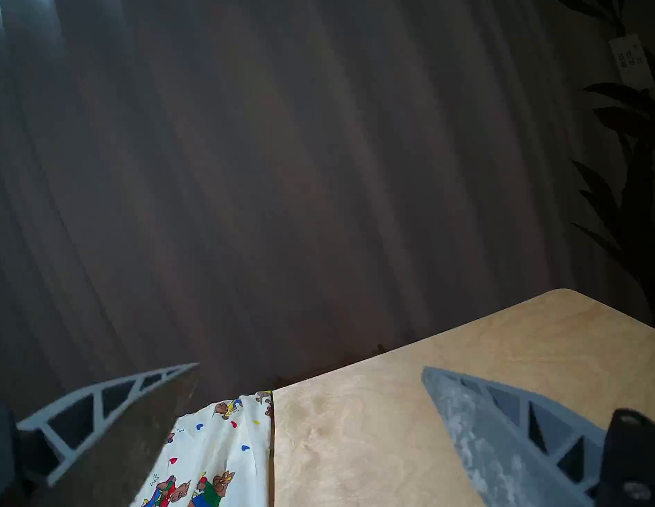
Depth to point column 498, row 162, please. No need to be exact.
36 in
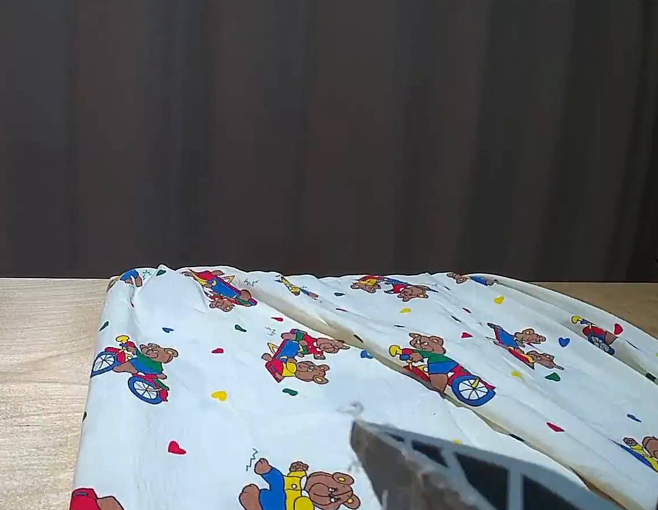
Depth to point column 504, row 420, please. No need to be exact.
12 in
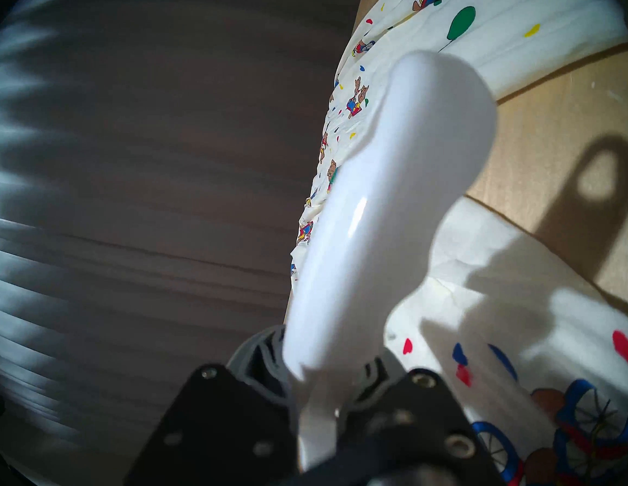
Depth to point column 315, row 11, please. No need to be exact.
34 in
